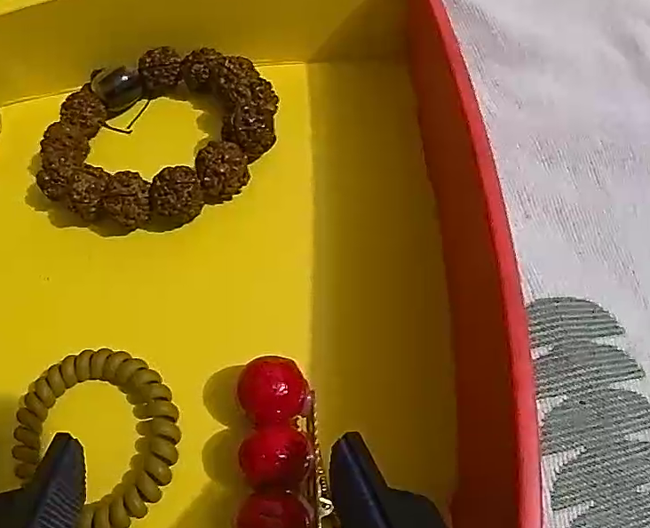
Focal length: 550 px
- viewer distance to the surface at (550, 102): 218 mm
- viewer distance to the surface at (277, 392): 140 mm
- viewer distance to the surface at (571, 504): 141 mm
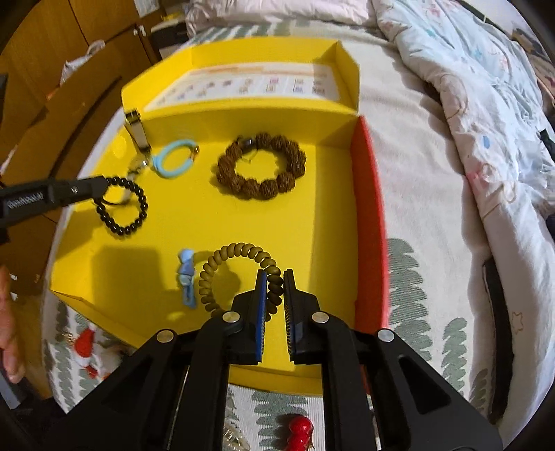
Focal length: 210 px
- viewer distance to the surface at (252, 215): 208 mm
- viewer distance to the surface at (254, 237): 197 mm
- viewer distance to the surface at (269, 211): 209 mm
